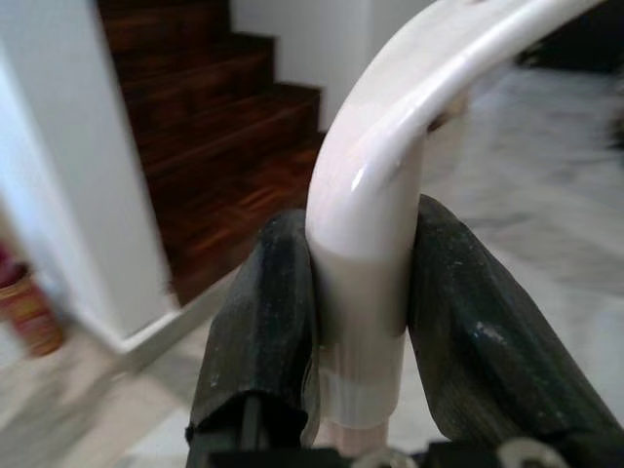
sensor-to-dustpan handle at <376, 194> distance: 2.4in
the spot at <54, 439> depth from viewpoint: 31.6in
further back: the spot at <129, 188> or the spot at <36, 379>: the spot at <36, 379>
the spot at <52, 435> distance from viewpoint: 31.8in
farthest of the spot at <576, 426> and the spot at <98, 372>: the spot at <98, 372>
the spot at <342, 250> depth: 2.6in
